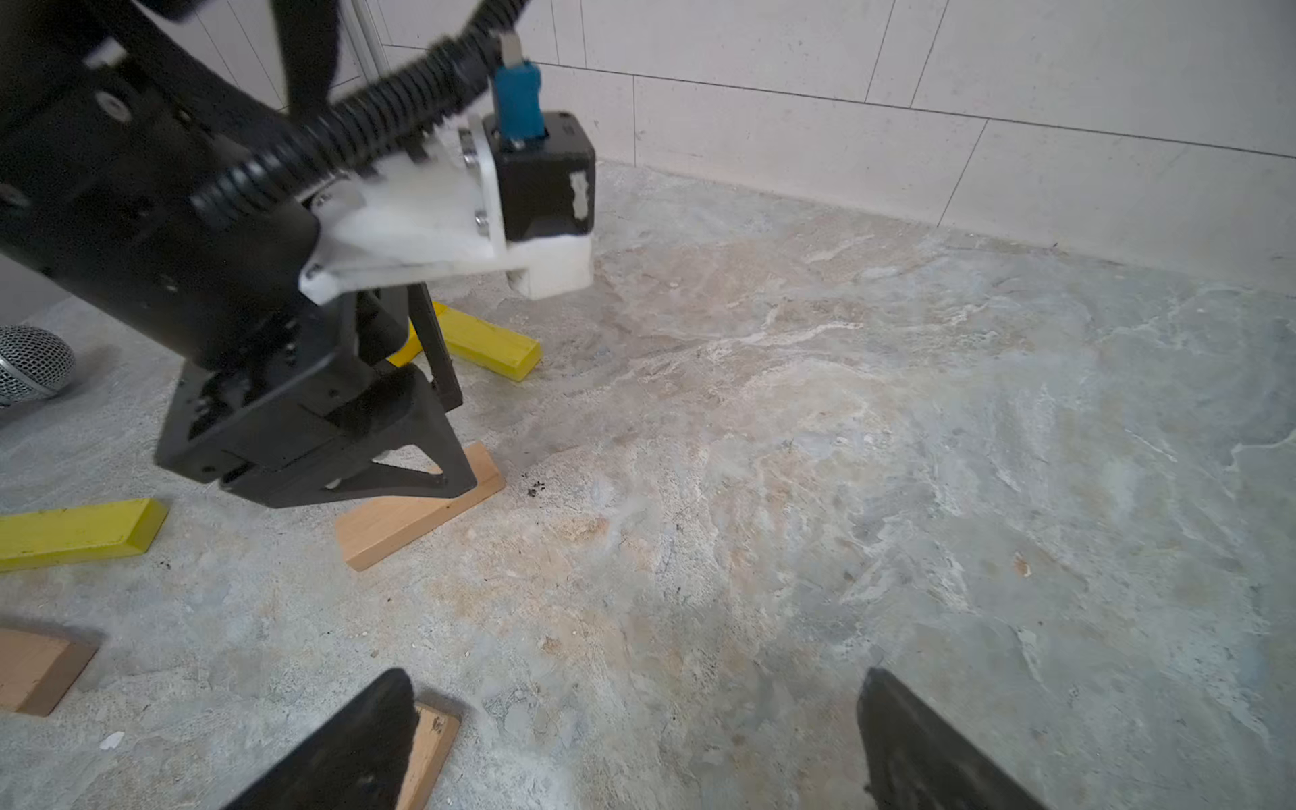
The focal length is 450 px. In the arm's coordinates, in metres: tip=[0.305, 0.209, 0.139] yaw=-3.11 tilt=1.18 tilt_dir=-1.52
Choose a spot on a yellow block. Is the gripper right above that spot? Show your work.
Yellow block: pixel (105, 530)
Spot straight below the gripper: (649, 772)
Error right in the picture ≈ -0.309 m
Error up in the picture ≈ 0.105 m
Picture right, in the arm's axes = (cos(yaw), sin(yaw)) = (cos(-3.11), sin(-3.11)) = (-1.000, -0.032)
Picture up, in the arm's axes = (-sin(yaw), cos(yaw)) = (0.032, -1.000)
Move = error right × picture right + error up × picture up = -0.309 × (-1.000, -0.032) + 0.105 × (0.032, -1.000) = (0.312, -0.095) m
Target = tip + move = (0.305, 0.209) + (0.312, -0.095) = (0.617, 0.114) m
Distance to move = √(0.312² + (-0.095)²) = 0.326 m
Lined up (within 0.02 m)? 0.326 ≥ 0.02, so no
